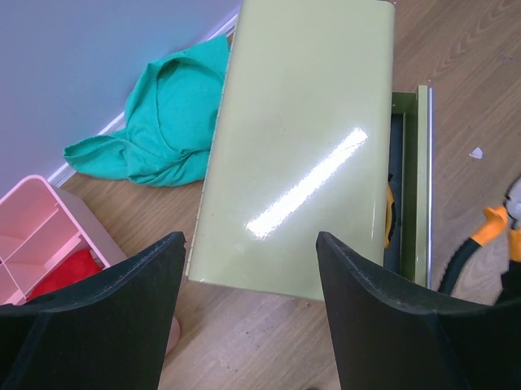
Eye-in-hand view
**Within the frame, could more equal-width items be lined up side by side to the left of the orange-handled pliers located at 496,223 than to its right?
A: yes
B: no**
A

**Which direction, right or left, would the orange-handled pliers located at 496,223 travel in this view if relocated farther from the gripper on the same side?
A: left
B: right**
B

